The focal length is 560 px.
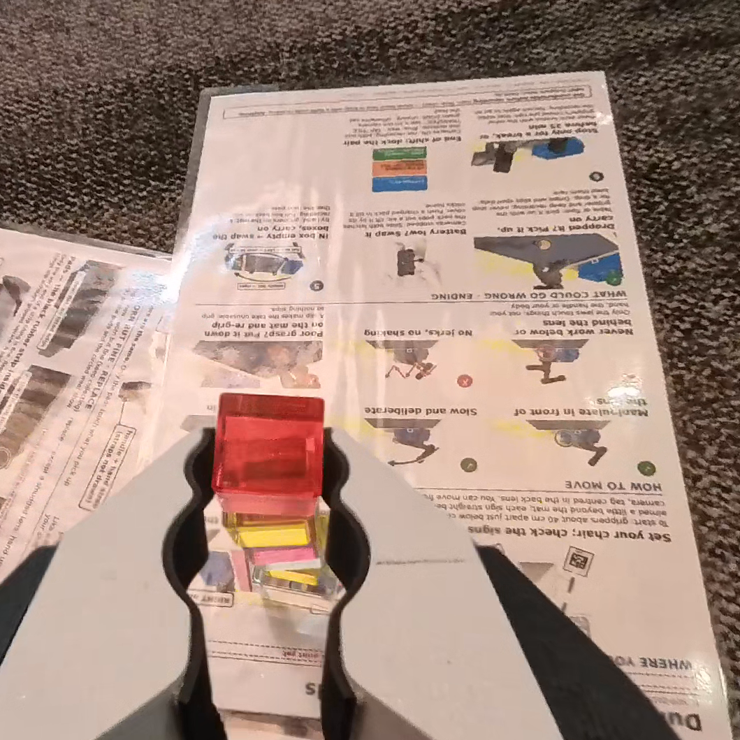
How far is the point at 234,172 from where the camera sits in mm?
426

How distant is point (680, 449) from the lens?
12.76 inches

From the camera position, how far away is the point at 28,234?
0.393 metres

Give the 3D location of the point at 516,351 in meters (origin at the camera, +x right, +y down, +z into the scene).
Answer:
(0.079, -0.006, 0.353)

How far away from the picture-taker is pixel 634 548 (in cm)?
29.3

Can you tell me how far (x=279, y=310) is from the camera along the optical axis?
36.4 centimetres

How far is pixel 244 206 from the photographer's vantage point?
0.409 m

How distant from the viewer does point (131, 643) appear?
0.066 meters

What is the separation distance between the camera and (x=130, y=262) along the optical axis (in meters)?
0.382

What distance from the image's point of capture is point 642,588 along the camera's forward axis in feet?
0.927

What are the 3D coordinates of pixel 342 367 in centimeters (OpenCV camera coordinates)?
(-1.9, 0.1, 34.3)

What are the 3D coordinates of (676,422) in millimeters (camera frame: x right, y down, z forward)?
(158, 33, 334)
